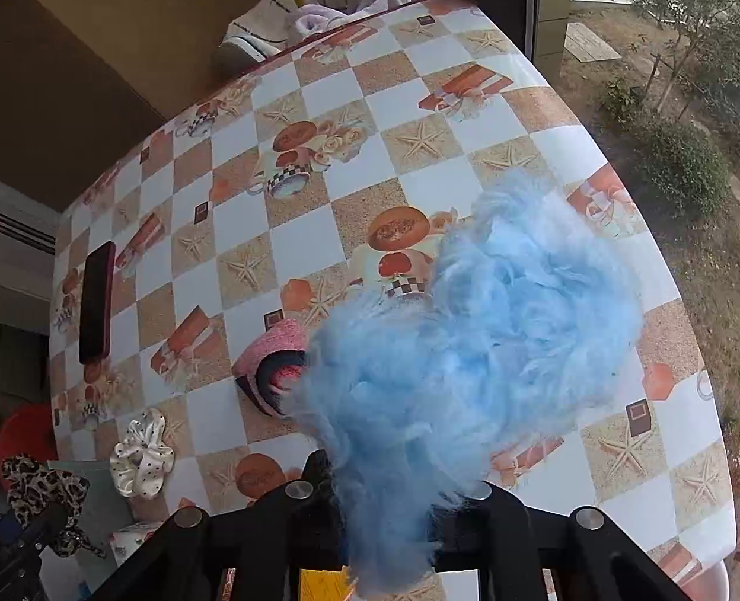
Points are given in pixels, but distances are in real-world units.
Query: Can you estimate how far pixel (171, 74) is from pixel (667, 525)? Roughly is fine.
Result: Roughly 39 inches
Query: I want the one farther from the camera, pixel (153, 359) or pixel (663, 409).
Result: Pixel (153, 359)
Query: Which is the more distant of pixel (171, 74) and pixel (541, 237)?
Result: Pixel (171, 74)
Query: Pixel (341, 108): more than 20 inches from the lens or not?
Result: No
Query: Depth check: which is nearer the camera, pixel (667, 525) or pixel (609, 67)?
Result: Pixel (667, 525)
